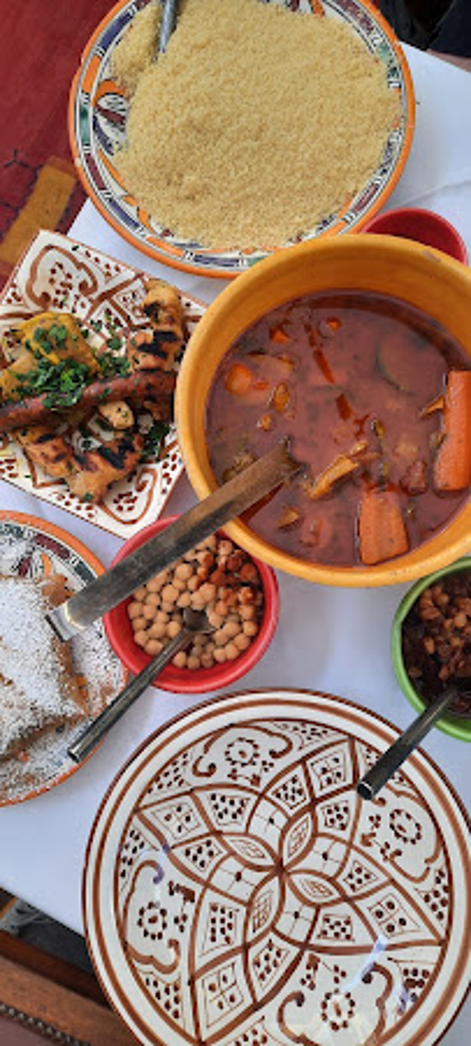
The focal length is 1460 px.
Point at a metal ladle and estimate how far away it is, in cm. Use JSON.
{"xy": [138, 685], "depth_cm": 101.3}
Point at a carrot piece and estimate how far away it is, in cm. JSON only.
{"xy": [381, 527], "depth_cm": 89.9}
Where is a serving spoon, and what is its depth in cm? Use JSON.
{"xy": [175, 541], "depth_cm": 83.4}
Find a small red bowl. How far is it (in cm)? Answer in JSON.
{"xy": [191, 673], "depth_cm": 105.9}
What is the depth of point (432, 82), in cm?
114.5
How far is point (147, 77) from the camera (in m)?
1.124
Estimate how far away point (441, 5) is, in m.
1.386
